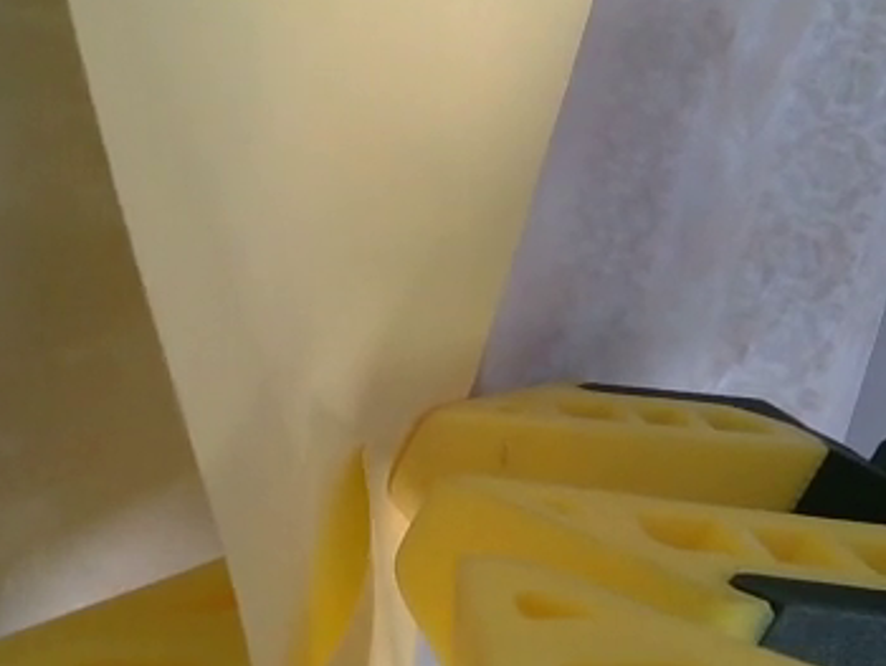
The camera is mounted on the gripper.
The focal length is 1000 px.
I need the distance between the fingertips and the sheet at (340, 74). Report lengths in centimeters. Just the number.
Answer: 5.2
